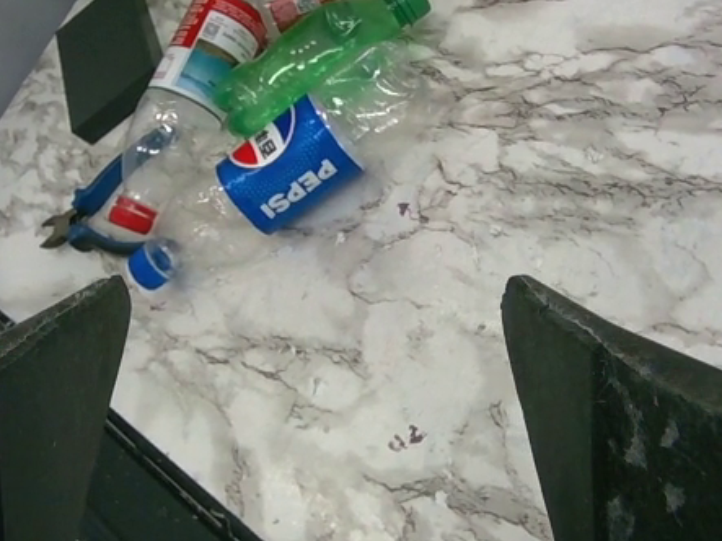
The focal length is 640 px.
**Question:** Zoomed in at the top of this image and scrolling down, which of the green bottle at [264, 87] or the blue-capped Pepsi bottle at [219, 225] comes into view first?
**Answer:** the green bottle

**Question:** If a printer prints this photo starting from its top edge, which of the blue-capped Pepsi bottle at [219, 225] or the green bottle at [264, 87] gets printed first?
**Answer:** the green bottle

